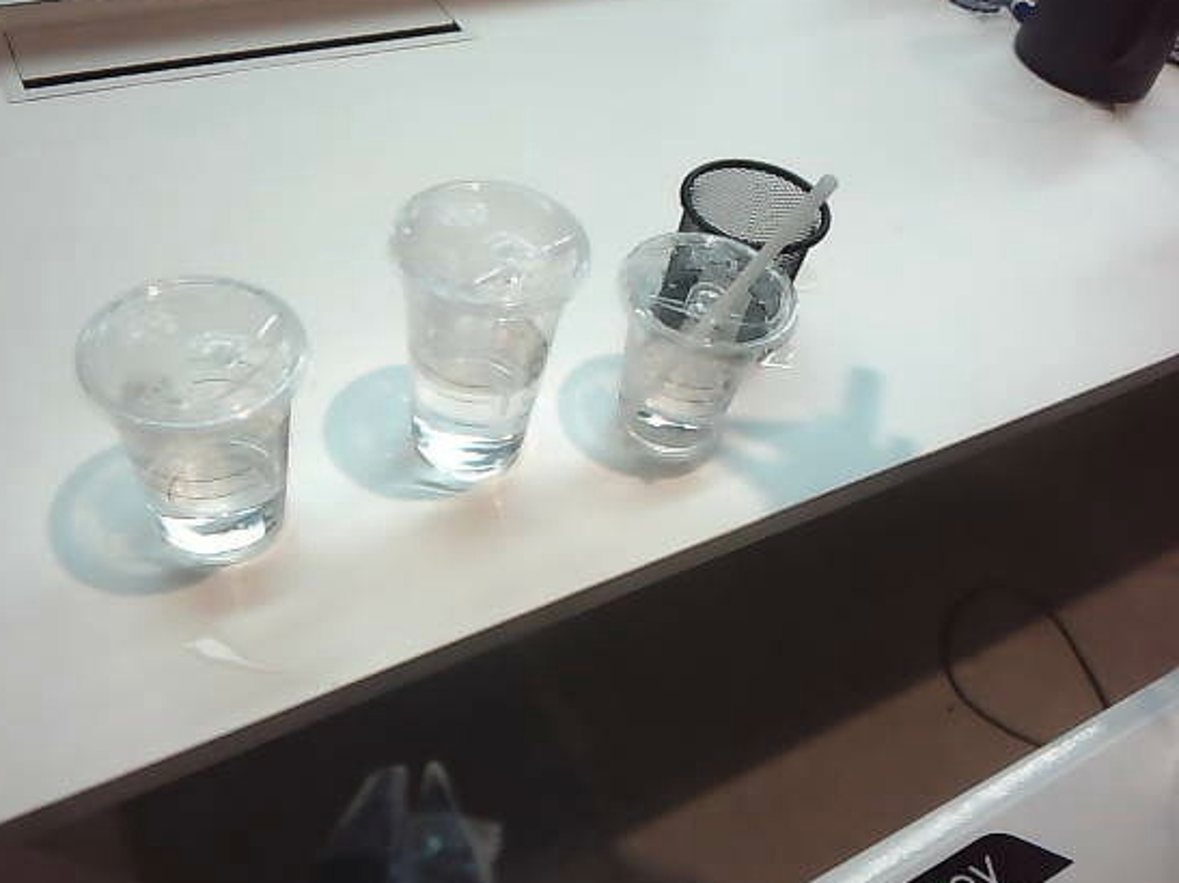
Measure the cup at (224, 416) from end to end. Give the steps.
Actual size ≈ 13.8 cm
Edge pixels: (154, 283), (281, 523)
Size in the image = sqrt((281 - 154)^2 + (523 - 283)^2) = 272 px
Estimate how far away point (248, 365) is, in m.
0.431
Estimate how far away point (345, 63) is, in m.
0.842
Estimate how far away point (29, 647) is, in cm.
45.8
